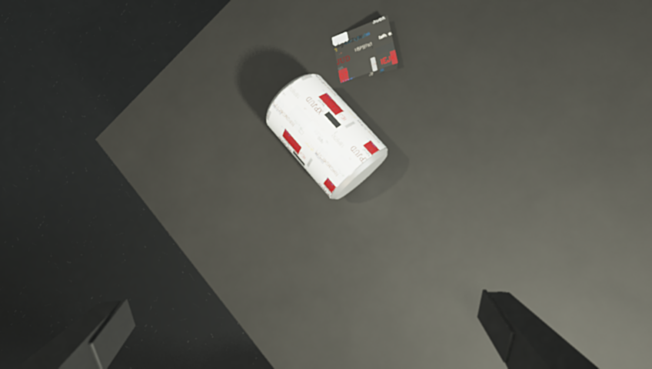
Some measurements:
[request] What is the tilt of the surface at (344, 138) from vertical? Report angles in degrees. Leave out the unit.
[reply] 74
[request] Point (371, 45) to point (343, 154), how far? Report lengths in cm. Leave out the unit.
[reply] 15
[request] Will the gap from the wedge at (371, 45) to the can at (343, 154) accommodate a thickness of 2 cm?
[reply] yes
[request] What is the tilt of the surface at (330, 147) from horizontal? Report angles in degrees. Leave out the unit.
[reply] 7
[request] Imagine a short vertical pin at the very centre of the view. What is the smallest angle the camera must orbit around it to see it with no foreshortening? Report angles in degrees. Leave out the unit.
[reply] 79
